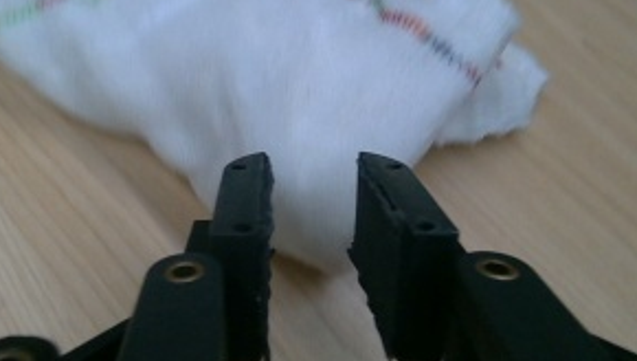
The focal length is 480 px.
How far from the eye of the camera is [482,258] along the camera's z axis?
2.92 inches

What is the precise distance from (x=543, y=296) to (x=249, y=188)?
0.160ft

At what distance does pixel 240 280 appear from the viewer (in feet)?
0.240

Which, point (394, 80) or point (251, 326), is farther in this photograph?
point (394, 80)

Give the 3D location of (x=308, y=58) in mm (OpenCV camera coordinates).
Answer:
(-3, -36, 139)

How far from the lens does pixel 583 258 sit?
0.178 metres

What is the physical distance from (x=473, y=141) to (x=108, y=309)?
0.459 ft

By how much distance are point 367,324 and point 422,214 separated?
77 mm

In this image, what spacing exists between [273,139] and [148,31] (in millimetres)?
66

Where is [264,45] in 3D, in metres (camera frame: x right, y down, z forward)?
(-0.016, -0.040, 0.138)

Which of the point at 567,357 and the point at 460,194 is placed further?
the point at 460,194

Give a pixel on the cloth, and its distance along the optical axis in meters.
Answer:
(249, 60), 0.133 meters

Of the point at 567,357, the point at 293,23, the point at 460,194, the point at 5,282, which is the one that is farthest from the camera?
the point at 460,194

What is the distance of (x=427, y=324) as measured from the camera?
0.079 m

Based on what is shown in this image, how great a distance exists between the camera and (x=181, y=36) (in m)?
0.147

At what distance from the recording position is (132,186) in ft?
0.481

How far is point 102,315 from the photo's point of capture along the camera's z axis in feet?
0.421

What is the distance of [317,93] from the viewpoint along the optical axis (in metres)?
0.131
